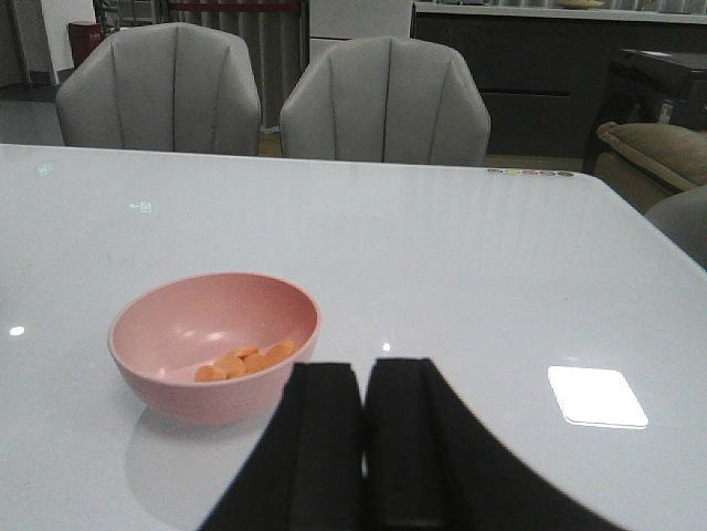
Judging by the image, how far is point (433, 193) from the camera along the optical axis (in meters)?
0.79

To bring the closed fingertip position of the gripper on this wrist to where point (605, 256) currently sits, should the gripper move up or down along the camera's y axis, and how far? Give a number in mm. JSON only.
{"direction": "up", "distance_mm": 28}

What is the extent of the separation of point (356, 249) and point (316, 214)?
0.11 meters

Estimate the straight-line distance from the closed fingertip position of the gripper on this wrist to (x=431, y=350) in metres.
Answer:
0.33

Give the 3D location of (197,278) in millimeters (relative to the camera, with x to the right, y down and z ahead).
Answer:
(-118, 19, 419)

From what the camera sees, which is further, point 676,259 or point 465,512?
point 676,259

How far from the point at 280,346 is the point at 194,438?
0.08 meters

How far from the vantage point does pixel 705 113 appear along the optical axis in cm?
153.0

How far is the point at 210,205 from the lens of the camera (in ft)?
2.32

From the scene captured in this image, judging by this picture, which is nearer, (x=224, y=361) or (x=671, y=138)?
(x=224, y=361)

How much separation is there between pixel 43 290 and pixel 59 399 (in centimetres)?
16.4

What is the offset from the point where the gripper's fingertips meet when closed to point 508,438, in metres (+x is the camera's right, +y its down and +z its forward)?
(0.099, 0.087, 0.236)

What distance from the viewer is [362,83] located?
1.28m

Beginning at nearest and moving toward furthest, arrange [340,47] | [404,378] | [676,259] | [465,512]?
[465,512] < [404,378] < [676,259] < [340,47]

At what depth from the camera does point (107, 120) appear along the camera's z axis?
1.30 metres

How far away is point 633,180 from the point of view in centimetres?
140.1

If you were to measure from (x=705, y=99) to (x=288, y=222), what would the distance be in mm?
1415

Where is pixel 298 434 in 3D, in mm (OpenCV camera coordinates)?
(-8, 29, 86)

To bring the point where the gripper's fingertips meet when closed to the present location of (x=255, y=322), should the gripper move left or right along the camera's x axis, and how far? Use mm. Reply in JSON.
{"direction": "left", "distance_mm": 71}

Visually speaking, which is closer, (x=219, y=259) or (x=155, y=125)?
(x=219, y=259)

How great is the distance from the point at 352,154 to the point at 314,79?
19.3cm

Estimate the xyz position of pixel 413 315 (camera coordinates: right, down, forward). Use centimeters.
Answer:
(5.6, 5.6, 48.3)

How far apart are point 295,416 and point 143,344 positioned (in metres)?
0.30

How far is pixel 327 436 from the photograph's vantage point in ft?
0.28

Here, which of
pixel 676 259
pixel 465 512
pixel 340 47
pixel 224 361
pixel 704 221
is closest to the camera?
pixel 465 512

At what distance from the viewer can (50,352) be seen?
418 millimetres

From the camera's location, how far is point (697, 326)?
0.48 metres
